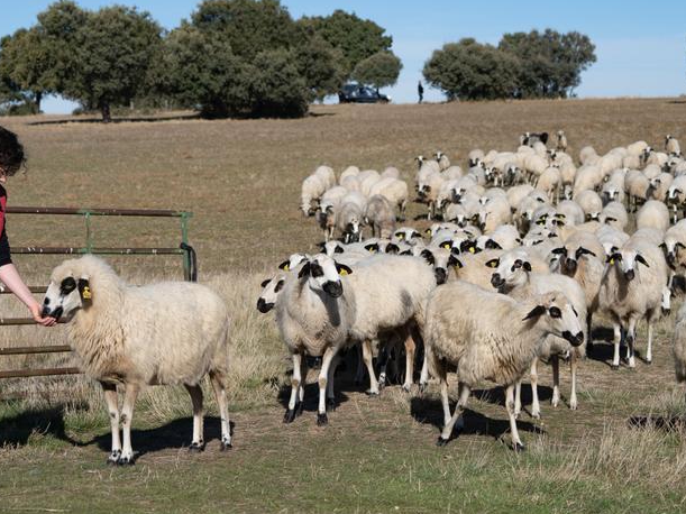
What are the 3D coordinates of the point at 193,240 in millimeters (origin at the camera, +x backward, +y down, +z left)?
(-25407, -418, 3835)

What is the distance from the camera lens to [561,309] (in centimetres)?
917

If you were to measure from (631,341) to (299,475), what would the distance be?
724 centimetres

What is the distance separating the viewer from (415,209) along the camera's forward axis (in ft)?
106

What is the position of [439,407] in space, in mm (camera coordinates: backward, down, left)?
(-11283, 1707, -1089)

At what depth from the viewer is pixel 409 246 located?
16081mm

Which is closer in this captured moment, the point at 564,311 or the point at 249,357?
the point at 564,311

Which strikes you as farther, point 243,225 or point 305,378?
point 243,225

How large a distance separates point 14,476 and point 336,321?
4057mm

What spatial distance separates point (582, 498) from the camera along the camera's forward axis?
7.33 metres

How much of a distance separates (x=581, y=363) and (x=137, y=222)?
16.4m

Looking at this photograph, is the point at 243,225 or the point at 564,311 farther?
the point at 243,225

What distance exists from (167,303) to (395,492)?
2.79m

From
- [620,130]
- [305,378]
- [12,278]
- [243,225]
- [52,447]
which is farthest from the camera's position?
[620,130]

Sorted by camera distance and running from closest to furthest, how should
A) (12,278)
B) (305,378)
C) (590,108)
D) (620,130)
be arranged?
(12,278), (305,378), (620,130), (590,108)

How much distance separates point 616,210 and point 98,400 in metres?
17.2

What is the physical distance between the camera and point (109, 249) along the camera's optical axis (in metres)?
11.7

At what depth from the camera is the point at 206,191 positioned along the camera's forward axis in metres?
34.7

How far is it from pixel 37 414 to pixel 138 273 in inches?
362

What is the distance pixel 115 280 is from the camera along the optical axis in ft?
28.5

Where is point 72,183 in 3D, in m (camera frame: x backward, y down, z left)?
(-37.02, -2.77, 10.17)

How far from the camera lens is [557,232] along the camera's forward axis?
773 inches

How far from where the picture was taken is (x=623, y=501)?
7375 mm
